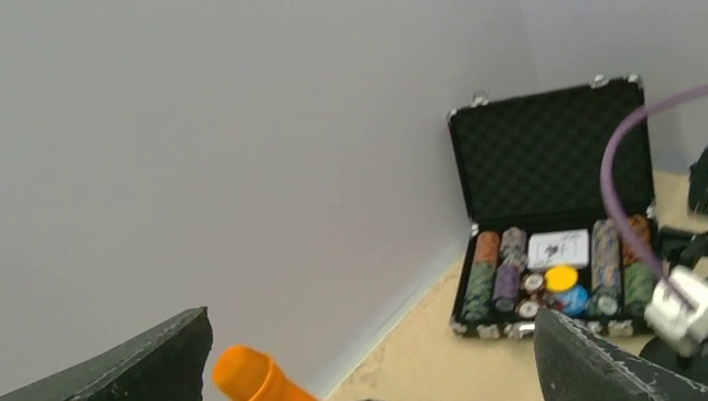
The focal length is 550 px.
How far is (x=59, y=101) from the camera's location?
0.61 metres

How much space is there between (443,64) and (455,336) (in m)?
0.43

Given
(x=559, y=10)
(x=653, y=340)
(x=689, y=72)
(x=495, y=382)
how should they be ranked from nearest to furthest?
(x=653, y=340)
(x=495, y=382)
(x=689, y=72)
(x=559, y=10)

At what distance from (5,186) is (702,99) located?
0.93 metres

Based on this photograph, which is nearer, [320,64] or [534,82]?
[320,64]

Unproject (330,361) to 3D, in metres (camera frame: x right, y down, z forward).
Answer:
(-0.037, 0.259, 0.874)

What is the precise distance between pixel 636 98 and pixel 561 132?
0.12 metres

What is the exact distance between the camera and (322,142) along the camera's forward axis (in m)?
0.80

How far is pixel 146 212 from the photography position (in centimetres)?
67.6

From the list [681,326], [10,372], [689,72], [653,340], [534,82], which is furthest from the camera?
[534,82]

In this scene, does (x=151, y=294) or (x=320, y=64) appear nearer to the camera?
(x=151, y=294)

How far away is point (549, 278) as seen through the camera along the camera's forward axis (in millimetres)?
807

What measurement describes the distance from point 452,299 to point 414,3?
46.8 centimetres

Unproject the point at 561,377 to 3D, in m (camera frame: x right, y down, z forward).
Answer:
(0.046, 0.039, 0.117)

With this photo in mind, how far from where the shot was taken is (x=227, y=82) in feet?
2.31

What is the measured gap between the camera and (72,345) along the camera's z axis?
655 mm

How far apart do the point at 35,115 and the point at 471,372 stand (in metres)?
0.62

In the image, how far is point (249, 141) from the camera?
73.3cm

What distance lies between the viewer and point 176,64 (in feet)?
2.18

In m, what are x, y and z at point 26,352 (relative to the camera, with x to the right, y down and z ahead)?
(-0.361, 0.170, 0.629)

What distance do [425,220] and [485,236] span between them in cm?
10.5

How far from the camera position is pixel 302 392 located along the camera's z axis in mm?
491
